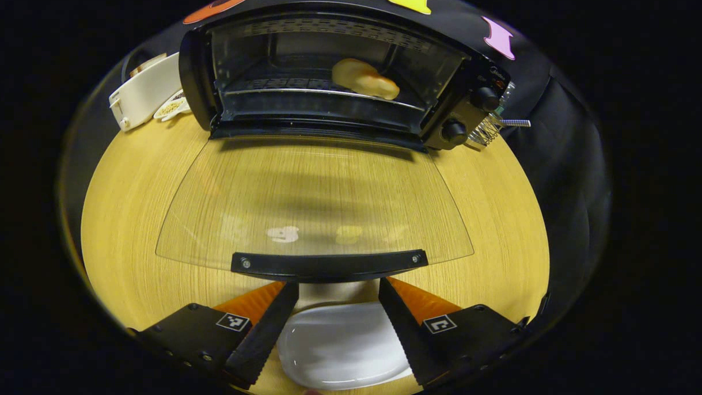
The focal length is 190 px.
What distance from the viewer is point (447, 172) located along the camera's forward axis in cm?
23.5

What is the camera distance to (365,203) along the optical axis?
182 mm

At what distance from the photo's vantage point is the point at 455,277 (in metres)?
0.159

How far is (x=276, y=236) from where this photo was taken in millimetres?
148

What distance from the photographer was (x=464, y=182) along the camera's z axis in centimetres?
23.4

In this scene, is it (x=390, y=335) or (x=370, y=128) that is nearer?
(x=390, y=335)

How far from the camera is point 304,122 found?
18.4 centimetres

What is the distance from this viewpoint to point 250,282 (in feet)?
0.408

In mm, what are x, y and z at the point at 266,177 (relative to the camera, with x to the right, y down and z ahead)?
(-87, -25, 176)

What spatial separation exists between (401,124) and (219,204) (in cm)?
22.6

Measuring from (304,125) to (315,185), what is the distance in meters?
0.078

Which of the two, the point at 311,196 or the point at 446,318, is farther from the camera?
the point at 311,196

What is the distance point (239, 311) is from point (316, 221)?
0.108 metres

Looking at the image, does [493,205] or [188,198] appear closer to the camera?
[188,198]

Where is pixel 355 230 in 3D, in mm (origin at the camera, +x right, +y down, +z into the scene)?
(4, 34, 165)

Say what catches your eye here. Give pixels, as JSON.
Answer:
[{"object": "white toaster", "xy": [144, 92]}, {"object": "white plate", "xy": [340, 345]}]

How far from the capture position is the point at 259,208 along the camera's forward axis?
0.158 m

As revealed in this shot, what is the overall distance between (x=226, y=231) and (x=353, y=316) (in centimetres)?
14.1
